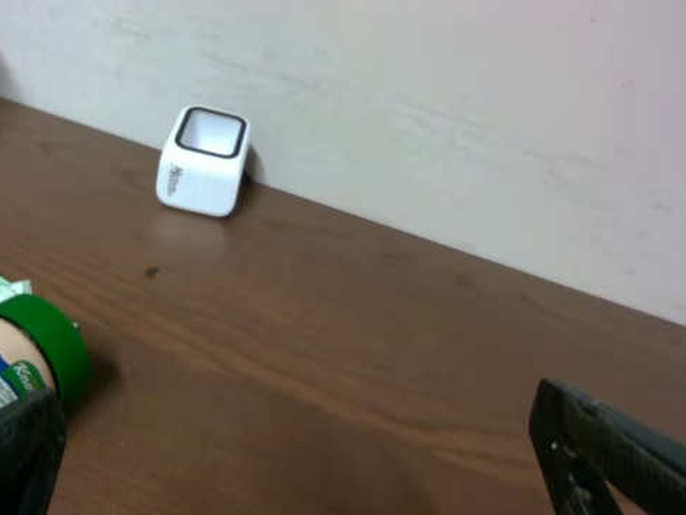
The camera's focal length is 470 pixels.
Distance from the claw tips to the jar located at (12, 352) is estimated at 18.3 cm.
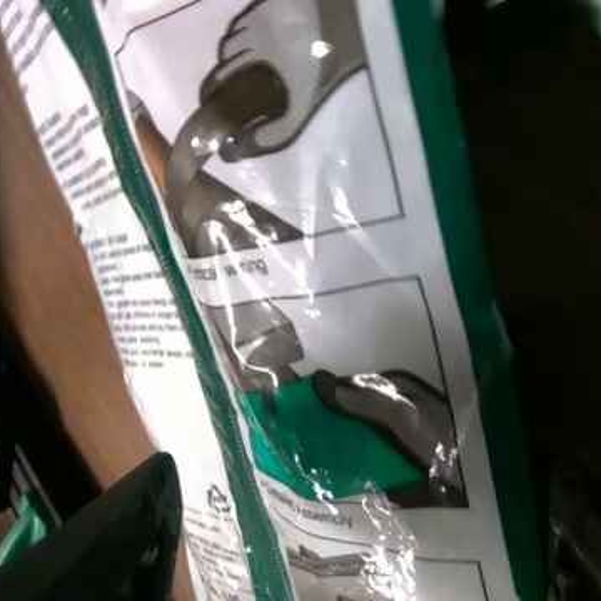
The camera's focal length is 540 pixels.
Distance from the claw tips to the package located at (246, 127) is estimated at 6.3 cm.
